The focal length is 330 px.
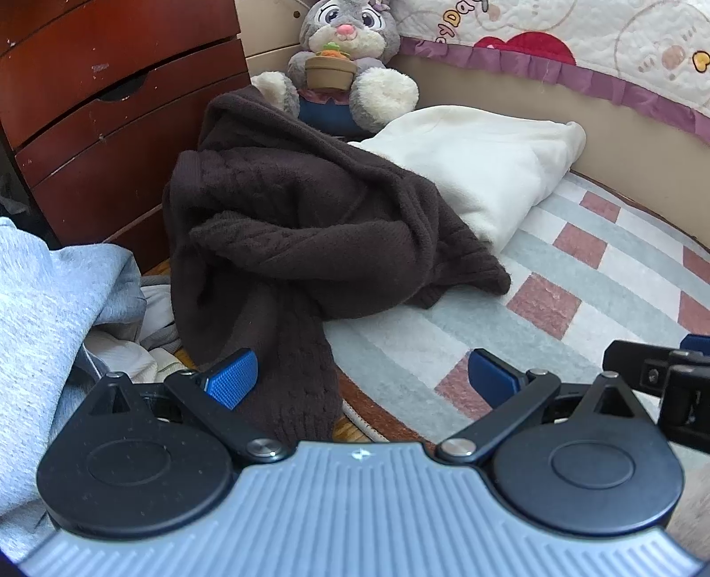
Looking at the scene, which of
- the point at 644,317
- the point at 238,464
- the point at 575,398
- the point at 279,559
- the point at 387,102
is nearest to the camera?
the point at 279,559

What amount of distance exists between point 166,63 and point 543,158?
1.696 ft

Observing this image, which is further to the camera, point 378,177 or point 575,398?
point 378,177

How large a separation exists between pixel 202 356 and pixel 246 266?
12.3 centimetres

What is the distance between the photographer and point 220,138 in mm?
348

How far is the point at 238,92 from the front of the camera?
0.34 metres

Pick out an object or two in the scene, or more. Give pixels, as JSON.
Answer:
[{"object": "grey garment", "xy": [41, 318]}, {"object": "brown knit sweater", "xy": [310, 222]}]

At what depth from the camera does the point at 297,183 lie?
302mm

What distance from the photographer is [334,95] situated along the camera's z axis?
1.740 ft

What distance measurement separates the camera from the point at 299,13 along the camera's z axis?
509 mm

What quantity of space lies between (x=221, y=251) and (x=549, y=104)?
0.55 metres

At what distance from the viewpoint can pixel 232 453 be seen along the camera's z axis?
0.202 ft

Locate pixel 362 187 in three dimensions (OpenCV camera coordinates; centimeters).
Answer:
(0.0, -9.3, 32.9)

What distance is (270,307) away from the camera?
0.941ft

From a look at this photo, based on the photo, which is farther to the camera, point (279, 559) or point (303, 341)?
point (303, 341)

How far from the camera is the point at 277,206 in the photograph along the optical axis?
0.30 meters

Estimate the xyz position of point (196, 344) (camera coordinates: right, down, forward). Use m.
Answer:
(-0.179, 0.069, 0.323)

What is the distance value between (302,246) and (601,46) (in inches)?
20.68
